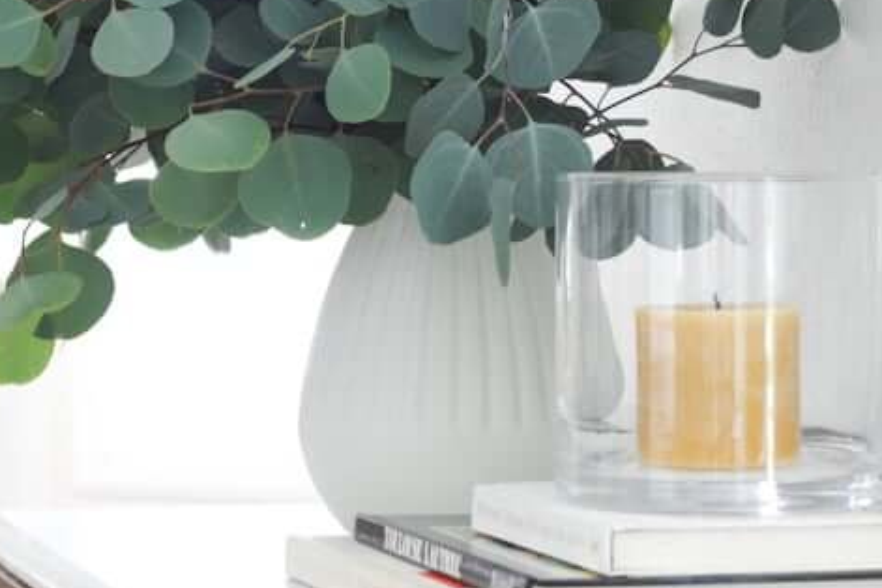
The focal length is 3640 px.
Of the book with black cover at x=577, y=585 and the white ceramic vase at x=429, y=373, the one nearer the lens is the book with black cover.
